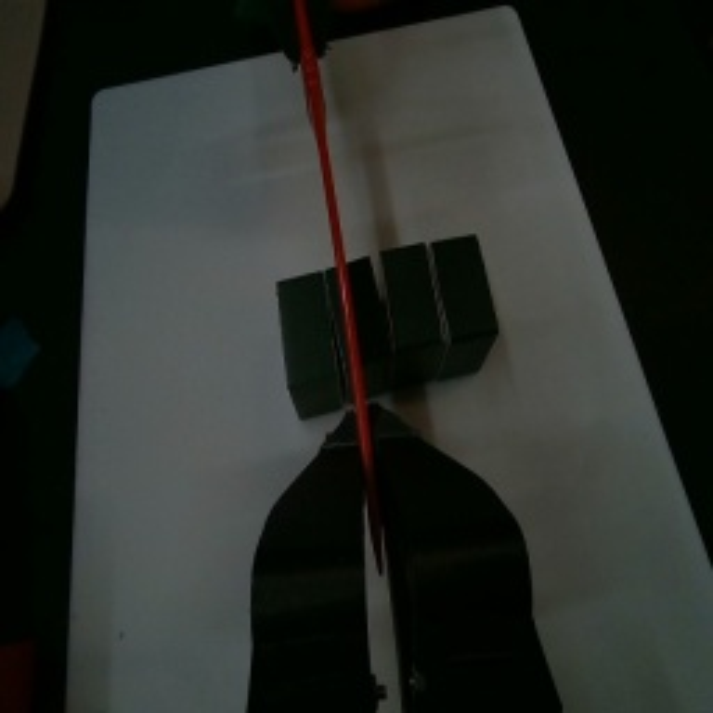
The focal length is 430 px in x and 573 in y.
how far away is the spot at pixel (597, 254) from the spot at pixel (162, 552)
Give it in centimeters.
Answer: 22.3 cm
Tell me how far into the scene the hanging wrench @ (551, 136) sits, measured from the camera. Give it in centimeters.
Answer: not found
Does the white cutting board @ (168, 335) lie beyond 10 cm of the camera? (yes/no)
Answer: yes
